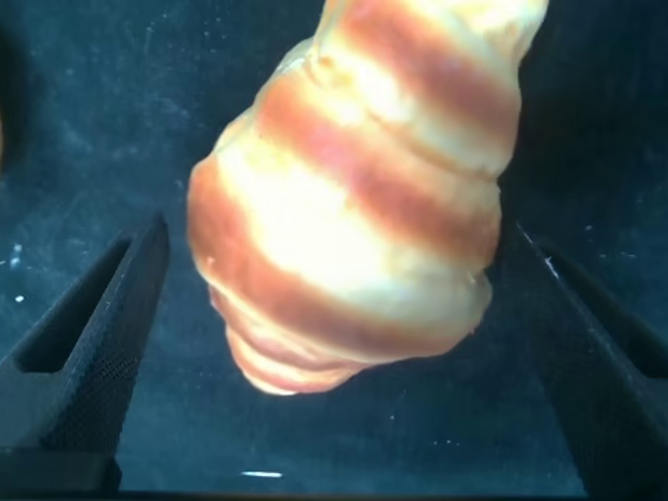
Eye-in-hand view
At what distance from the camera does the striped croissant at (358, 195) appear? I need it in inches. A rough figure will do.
4 in

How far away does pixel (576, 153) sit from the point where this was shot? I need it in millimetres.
130 mm

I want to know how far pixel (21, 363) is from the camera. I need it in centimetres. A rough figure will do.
8 cm

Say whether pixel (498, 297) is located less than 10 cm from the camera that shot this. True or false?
False

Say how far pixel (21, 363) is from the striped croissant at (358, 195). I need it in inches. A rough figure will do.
3 in

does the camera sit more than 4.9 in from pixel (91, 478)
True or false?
False

